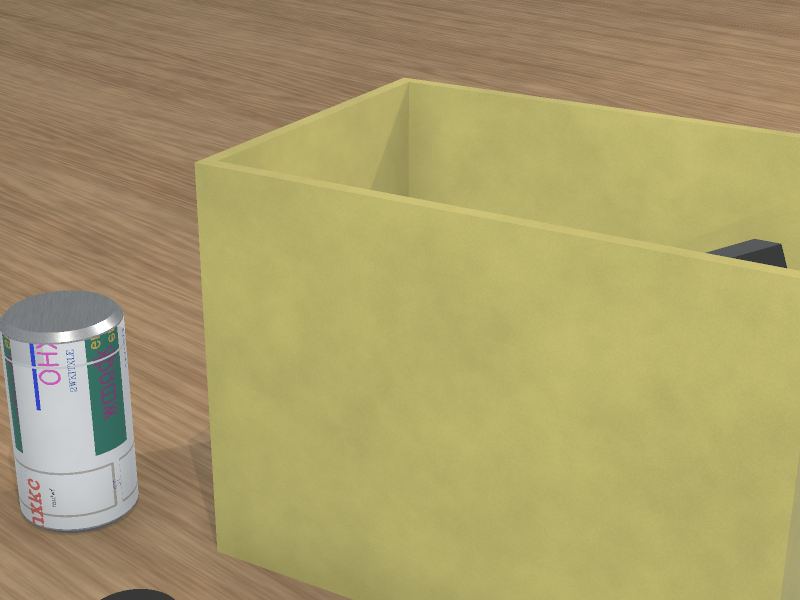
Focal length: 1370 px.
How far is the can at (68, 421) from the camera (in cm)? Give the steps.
Actual span ≈ 13.4 cm
Edges: (58, 291), (78, 532)
Span in pixels = √((78 − 58)² + (532 − 291)²) = 242 px
Distance from the camera = focal length × actual span / span in pixels = 1370 × 13.4 / 242 = 75.9 cm
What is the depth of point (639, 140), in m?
0.745
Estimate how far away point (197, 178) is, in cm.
66.1
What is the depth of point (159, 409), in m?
0.897
